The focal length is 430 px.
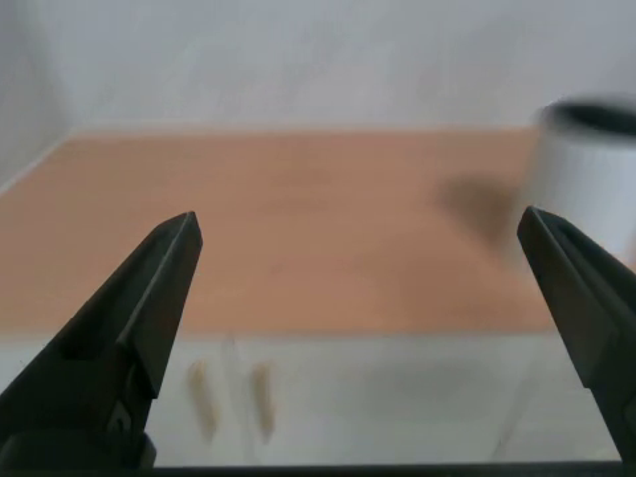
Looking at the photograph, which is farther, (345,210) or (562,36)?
(562,36)

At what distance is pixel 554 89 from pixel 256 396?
87.7cm

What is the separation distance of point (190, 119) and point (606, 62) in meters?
0.90

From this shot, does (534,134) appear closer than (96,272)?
No

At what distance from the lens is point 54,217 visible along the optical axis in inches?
26.35

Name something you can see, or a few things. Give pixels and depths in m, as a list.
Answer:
- holder (602, 172): 0.426 m

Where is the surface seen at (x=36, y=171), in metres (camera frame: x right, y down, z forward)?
(-0.522, -0.124, 0.811)

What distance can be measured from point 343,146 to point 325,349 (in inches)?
19.70

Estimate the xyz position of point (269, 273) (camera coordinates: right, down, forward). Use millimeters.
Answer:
(-61, 44, 547)

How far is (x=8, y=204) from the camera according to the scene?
70.8 cm

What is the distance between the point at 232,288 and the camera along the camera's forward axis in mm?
524

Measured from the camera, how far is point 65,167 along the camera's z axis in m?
0.82

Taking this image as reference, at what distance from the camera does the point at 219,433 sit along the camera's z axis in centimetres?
63.6

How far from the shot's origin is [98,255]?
588 millimetres

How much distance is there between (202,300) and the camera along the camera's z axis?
0.51 metres

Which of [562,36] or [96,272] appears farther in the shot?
[562,36]

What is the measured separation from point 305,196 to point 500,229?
1.000ft

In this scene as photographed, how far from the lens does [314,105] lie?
941 millimetres
